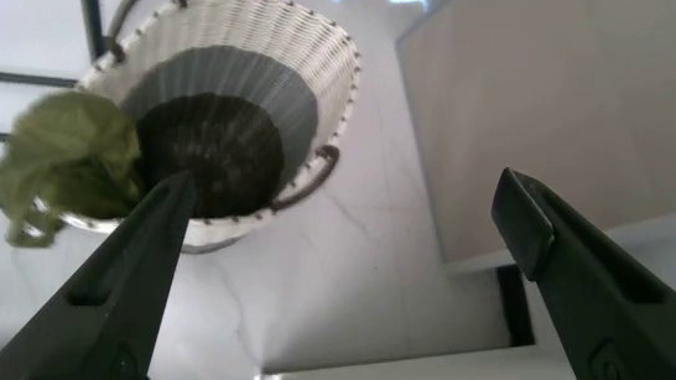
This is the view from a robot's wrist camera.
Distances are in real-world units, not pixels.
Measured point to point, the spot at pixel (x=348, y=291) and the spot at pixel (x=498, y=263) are 39.4 cm apart.
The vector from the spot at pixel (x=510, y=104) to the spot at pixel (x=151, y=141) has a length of 88.6 cm.
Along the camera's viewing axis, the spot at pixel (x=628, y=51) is 83.1 cm out.
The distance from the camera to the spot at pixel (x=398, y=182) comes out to 123.0 cm.
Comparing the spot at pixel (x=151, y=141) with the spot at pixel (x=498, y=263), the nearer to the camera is the spot at pixel (x=151, y=141).
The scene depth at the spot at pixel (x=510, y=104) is 104.3 cm.
